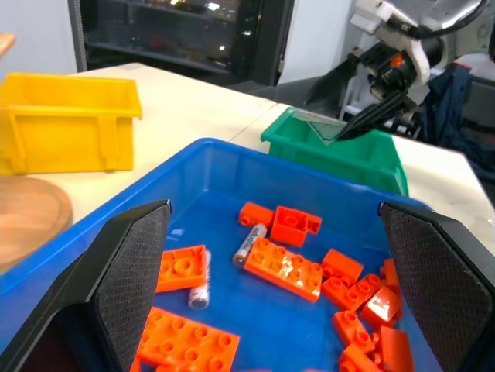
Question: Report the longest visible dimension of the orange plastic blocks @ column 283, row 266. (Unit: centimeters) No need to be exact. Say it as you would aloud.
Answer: six centimetres

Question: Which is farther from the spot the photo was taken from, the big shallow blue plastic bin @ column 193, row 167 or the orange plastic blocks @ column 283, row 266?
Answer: the big shallow blue plastic bin

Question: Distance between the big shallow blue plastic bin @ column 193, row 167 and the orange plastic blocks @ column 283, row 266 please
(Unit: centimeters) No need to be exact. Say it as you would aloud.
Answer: thirteen centimetres

